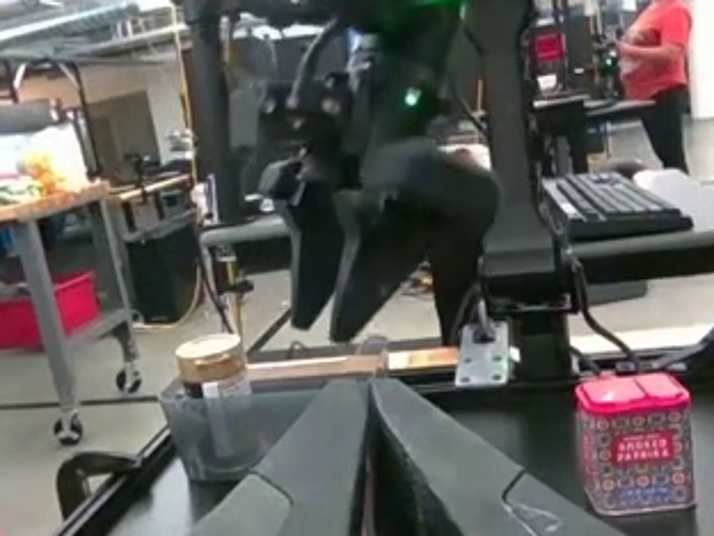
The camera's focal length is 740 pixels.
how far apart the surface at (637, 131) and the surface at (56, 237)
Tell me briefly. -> That's roughly 9.5 feet.
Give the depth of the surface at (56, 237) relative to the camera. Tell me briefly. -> Roughly 11.4 feet.
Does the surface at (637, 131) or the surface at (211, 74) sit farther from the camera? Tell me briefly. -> My answer is the surface at (637, 131).
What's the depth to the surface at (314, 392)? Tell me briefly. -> 2.0 feet, roughly.
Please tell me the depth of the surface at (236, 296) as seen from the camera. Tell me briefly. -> Around 4.1 feet.
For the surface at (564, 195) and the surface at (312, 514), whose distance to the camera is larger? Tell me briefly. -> The surface at (564, 195) lies farther out.
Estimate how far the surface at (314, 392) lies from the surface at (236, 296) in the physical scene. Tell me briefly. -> Straight line: 2.2 feet.
